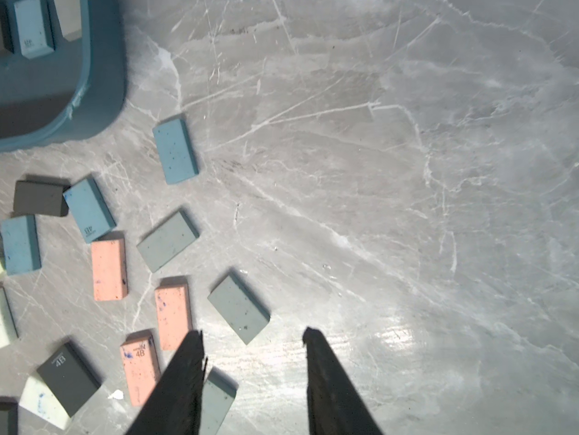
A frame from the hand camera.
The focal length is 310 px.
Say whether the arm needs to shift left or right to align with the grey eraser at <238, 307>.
Should be left.
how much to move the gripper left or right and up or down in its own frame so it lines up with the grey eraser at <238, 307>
It's 14mm left and 103mm down in the gripper's frame.
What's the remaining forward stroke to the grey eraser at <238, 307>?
That'd be 104mm.
